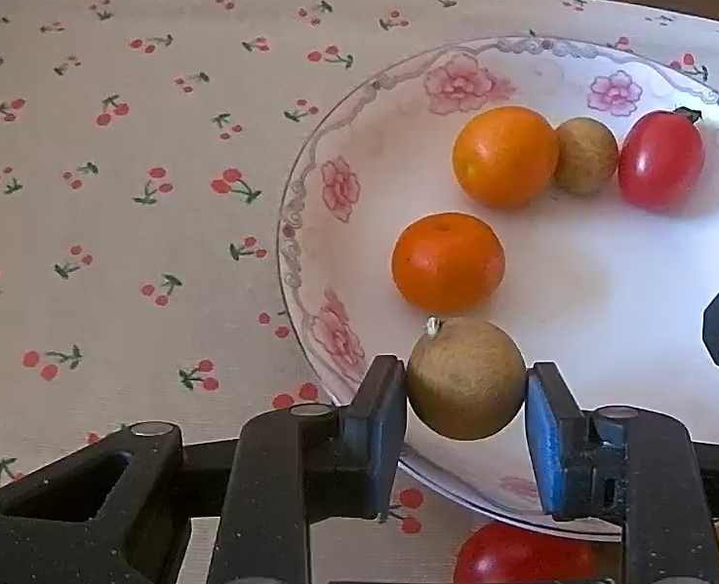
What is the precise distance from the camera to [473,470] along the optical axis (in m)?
0.181

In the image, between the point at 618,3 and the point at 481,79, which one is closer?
the point at 481,79

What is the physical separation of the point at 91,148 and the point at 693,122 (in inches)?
8.90

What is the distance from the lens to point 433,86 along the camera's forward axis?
9.93 inches

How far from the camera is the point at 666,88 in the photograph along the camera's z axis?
0.253 metres

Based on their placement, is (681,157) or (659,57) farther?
(659,57)

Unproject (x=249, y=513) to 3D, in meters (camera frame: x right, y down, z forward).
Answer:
(-0.013, 0.026, 0.081)

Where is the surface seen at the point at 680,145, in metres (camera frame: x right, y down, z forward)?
(0.111, -0.050, 0.232)

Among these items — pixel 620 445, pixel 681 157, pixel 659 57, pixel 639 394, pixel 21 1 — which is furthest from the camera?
pixel 21 1

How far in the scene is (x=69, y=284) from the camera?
23.3 centimetres

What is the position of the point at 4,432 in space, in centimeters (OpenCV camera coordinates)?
(-11.0, 4.5, 20.3)

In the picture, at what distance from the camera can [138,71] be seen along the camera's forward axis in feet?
0.960

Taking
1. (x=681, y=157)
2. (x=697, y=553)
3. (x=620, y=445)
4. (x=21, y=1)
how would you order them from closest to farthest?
(x=697, y=553), (x=620, y=445), (x=681, y=157), (x=21, y=1)

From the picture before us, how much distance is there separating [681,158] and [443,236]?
3.68 inches

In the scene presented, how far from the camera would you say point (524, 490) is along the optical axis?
17.8cm

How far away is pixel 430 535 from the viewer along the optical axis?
7.64 inches

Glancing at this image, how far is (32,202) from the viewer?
0.251m

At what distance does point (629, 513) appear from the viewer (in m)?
0.078

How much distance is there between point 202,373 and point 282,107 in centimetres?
11.8

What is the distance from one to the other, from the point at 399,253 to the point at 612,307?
0.240 feet

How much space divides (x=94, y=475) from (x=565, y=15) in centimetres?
29.5

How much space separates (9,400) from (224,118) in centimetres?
13.6

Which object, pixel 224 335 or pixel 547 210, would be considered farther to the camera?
pixel 547 210
